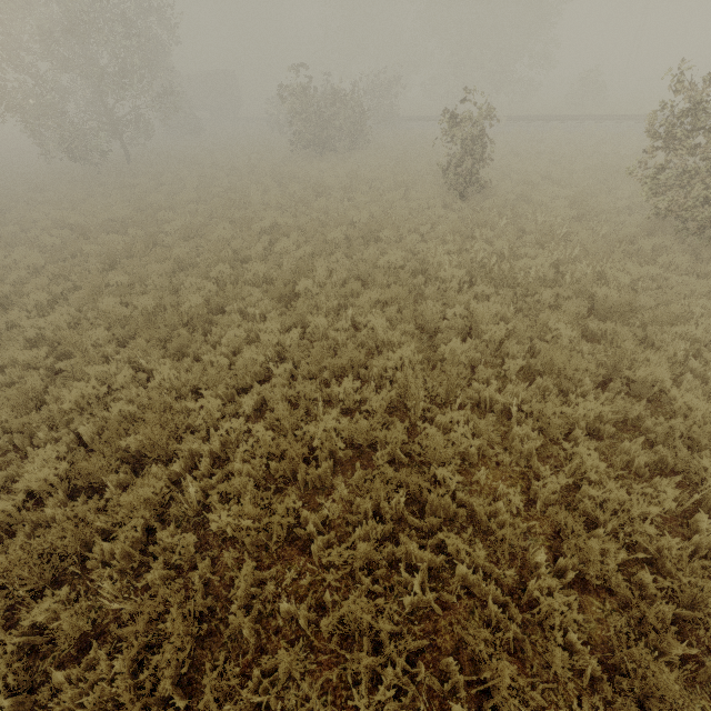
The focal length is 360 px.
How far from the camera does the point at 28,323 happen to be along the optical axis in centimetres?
827

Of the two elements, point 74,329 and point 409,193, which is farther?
point 409,193

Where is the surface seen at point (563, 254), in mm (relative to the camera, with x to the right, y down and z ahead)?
(5013, -2419, 8555)

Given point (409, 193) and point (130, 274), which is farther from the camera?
point (409, 193)

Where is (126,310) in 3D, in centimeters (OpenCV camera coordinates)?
(-550, -108, 852)

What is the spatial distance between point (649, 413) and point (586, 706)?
3740 millimetres

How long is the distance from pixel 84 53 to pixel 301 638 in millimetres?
31530

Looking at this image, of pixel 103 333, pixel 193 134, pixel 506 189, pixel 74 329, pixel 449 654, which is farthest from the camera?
pixel 193 134

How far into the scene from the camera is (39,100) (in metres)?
19.9

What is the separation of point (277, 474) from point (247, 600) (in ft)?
4.45

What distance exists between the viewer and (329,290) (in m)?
8.58

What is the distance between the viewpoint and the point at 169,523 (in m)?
4.70

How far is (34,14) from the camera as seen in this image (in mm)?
18438

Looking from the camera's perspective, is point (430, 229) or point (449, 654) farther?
point (430, 229)

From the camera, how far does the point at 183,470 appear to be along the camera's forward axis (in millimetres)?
5188

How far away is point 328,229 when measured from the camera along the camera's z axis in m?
11.2

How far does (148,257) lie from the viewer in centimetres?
1120

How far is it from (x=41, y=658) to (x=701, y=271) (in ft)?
42.8

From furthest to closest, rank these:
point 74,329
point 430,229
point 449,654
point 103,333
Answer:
point 430,229
point 74,329
point 103,333
point 449,654

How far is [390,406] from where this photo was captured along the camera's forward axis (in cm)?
600
